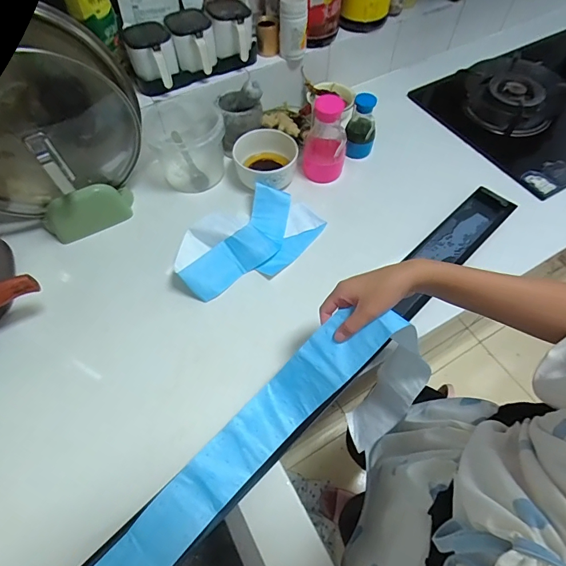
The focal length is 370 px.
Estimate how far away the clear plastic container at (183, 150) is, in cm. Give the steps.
Edges: (183, 95), (183, 192)
Actual size ≈ 19.3 cm
Size in the image = 192 − 95 = 97 px
Distance from the camera = focal length × actual size / size in the image = 370 × 19.3 / 97 = 73.6 cm
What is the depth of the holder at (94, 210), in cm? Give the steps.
Edges: (45, 228), (132, 193)
Actual size ≈ 17.0 cm
Size in the image = √((132 − 45)² + (228 − 193)²) = 94 px
Distance from the camera = focal length × actual size / size in the image = 370 × 17.0 / 94 = 66.9 cm
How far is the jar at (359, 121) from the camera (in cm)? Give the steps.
Edges: (362, 92), (359, 159)
Actual size ≈ 13.6 cm
Size in the image = √((362 − 359)² + (159 − 92)²) = 67 px
Distance from the camera = focal length × actual size / size in the image = 370 × 13.6 / 67 = 75.1 cm
